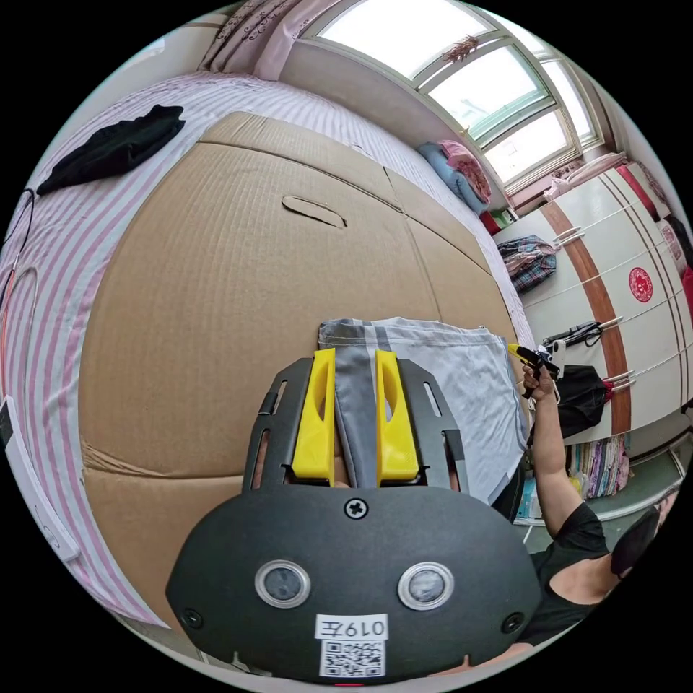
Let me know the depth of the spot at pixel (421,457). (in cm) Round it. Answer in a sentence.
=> In this image, the depth of the spot at pixel (421,457) is roughly 6 cm.
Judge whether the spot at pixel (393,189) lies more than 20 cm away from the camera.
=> yes
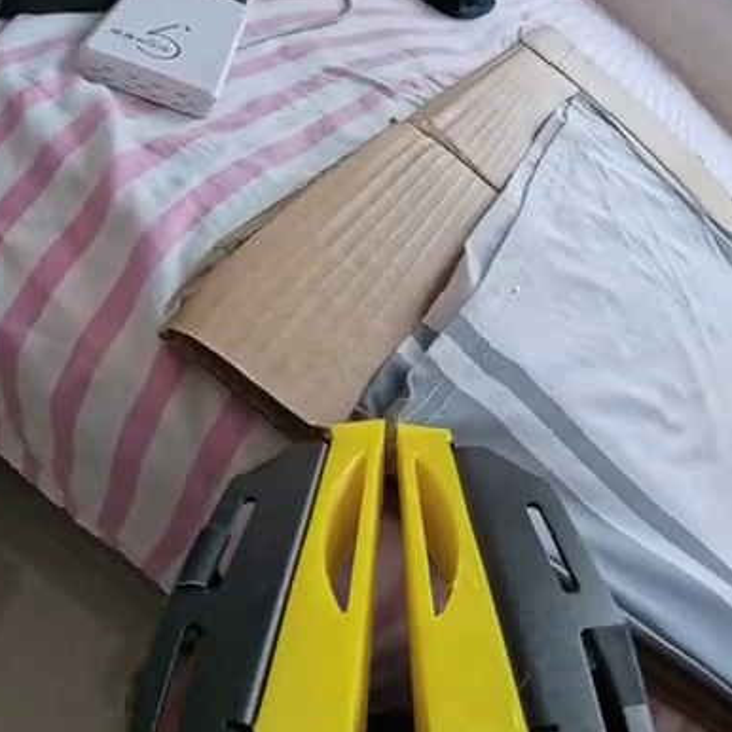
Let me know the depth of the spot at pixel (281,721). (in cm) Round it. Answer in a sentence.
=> In this image, the depth of the spot at pixel (281,721) is roughly 6 cm.
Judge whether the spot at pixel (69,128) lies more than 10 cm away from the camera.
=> yes
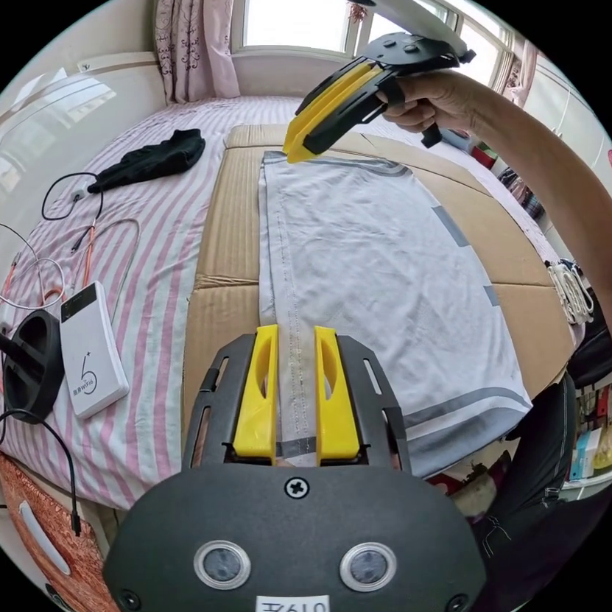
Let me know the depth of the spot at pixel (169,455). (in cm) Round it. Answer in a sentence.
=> In this image, the depth of the spot at pixel (169,455) is roughly 15 cm.
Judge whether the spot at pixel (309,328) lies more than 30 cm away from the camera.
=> no
